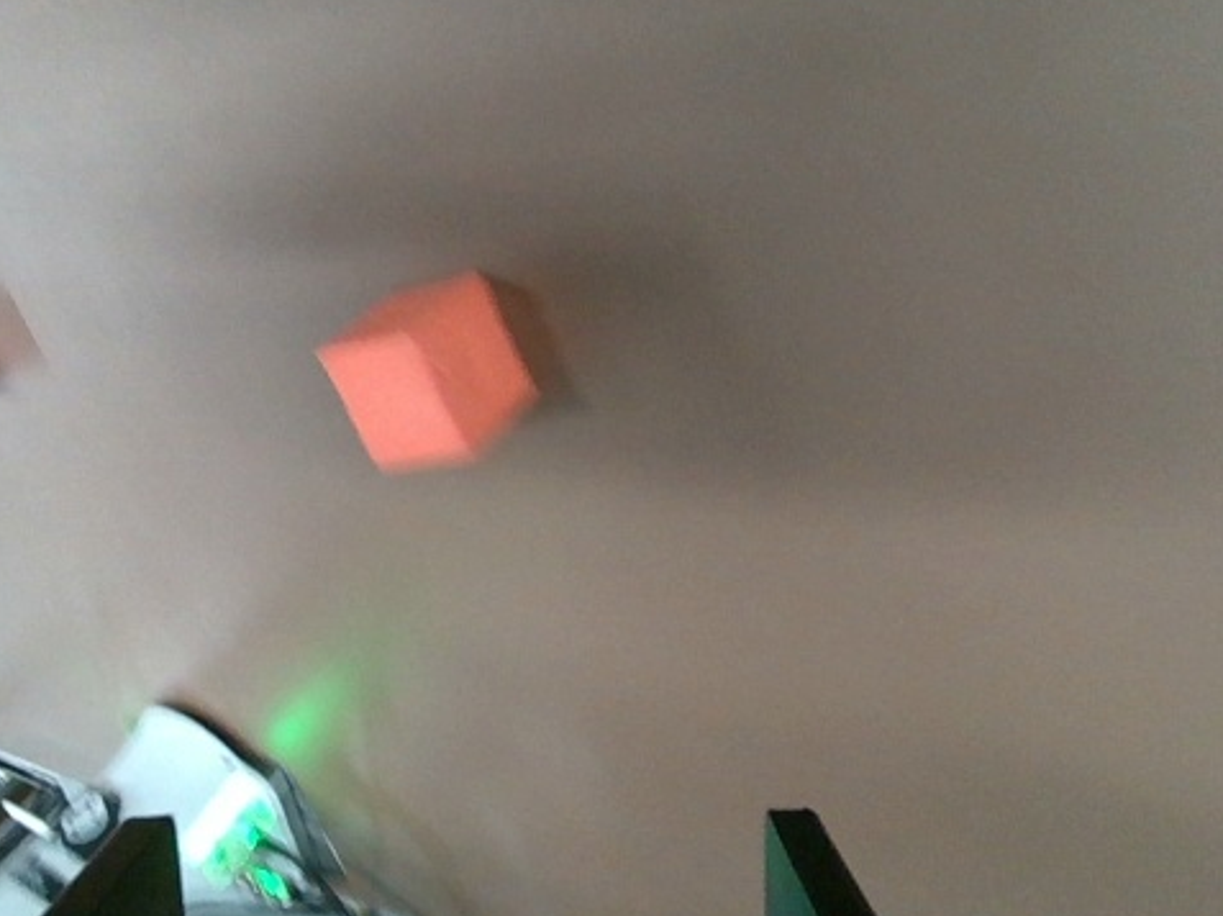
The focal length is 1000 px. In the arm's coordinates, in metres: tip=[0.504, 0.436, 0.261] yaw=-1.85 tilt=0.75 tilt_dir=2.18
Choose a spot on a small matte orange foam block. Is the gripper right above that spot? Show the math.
Small matte orange foam block: pixel (426, 370)
Where the gripper would land: (888, 214)
Offset right in the picture: about -0.154 m
Offset up in the picture: about -0.075 m
Picture right, in the arm's axes = (cos(yaw), sin(yaw)) = (cos(-1.85), sin(-1.85)) = (-0.276, -0.961)
Picture up, in the arm's axes = (-sin(yaw), cos(yaw)) = (0.961, -0.276)
Move = offset right * picture right + offset up * picture up = -0.154 * (-0.276, -0.961) + (-0.075) * (0.961, -0.276) = (-0.030, 0.169) m
Goal = tip + move = (0.504, 0.436) + (-0.030, 0.169) = (0.474, 0.605) m
Distance to move = sqrt((-0.030)^2 + 0.169^2) = 0.172 m
Lined up (within 0.02 m)? 0.172 >= 0.02, so no
